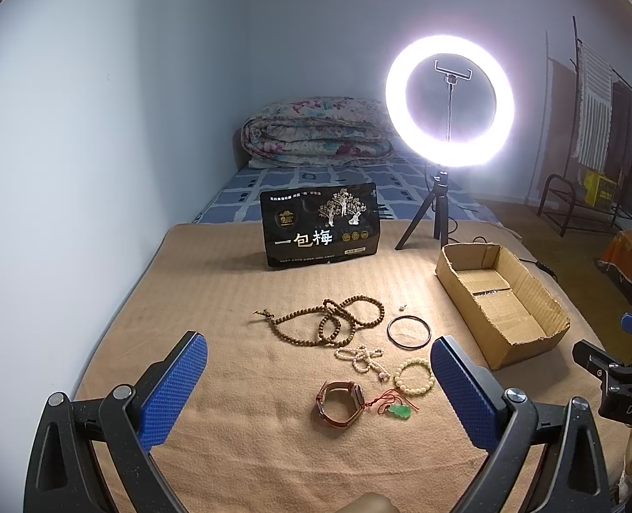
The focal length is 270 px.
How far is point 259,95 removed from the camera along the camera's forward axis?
142.5cm

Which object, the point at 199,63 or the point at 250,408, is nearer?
the point at 250,408

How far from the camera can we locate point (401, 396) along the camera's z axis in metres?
0.308

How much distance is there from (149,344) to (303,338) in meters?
0.259

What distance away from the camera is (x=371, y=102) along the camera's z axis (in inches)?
44.09

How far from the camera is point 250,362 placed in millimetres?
360

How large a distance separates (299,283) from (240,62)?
1.279 metres

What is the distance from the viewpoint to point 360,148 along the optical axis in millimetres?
1201

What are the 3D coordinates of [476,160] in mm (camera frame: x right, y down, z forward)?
(324, -195, 454)

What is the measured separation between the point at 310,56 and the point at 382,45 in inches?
17.81

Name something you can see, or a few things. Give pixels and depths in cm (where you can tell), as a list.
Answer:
- folded quilt (320, 133): 115.6 cm
- white bead string (361, 358)
- brown watch (340, 399): 31.1 cm
- cream bead bracelet (415, 371)
- tripod (447, 100): 41.3 cm
- dark bangle (409, 331)

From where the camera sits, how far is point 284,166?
1227 mm

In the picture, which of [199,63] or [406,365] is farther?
[199,63]

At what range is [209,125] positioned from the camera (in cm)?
87.6

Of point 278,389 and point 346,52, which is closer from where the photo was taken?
point 278,389

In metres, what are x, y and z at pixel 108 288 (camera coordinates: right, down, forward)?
(-0.409, 0.063, 0.418)

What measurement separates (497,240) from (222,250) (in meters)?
0.731

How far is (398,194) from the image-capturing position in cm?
93.9
